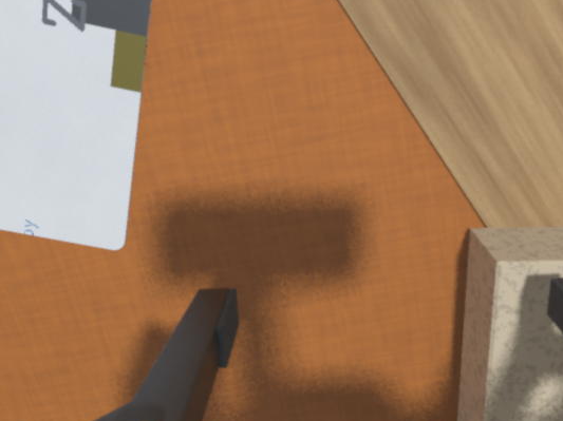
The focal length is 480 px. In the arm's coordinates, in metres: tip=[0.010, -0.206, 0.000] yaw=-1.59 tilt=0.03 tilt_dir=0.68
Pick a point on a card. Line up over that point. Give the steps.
Card: pixel (71, 76)
Spot straight below the gripper: (378, 239)
Gap right in the picture ≈ -0.082 m
Gap up in the picture ≈ 0.048 m
Picture right, in the arm's axes = (cos(yaw), sin(yaw)) = (cos(-1.59), sin(-1.59)) = (-0.019, -1.000)
Picture up, in the arm's axes = (-sin(yaw), cos(yaw)) = (1.000, -0.019)
Move = gap right × picture right + gap up × picture up = -0.082 × (-0.019, -1.000) + 0.048 × (1.000, -0.019) = (0.050, 0.081) m
Goal = tip + move = (0.010, -0.206) + (0.050, 0.081) = (0.060, -0.125) m
Distance to move = √(0.050² + 0.081²) = 0.095 m
Lined up already (within 0.02 m)? 0.095 ≥ 0.02, so no
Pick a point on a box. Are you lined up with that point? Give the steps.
Box: pixel (528, 347)
Spot straight below the gripper: (378, 239)
Gap right in the picture ≈ 0.036 m
Gap up in the picture ≈ -0.020 m
Picture right, in the arm's axes = (cos(yaw), sin(yaw)) = (cos(-1.59), sin(-1.59)) = (-0.019, -1.000)
Picture up, in the arm's axes = (-sin(yaw), cos(yaw)) = (1.000, -0.019)
Move = gap right × picture right + gap up × picture up = 0.036 × (-0.019, -1.000) + (-0.020) × (1.000, -0.019) = (-0.021, -0.036) m
Goal = tip + move = (0.010, -0.206) + (-0.021, -0.036) = (-0.011, -0.242) m
Distance to move = √((-0.021)² + (-0.036)²) = 0.042 m
Lined up (within 0.02 m)? 0.042 ≥ 0.02, so no
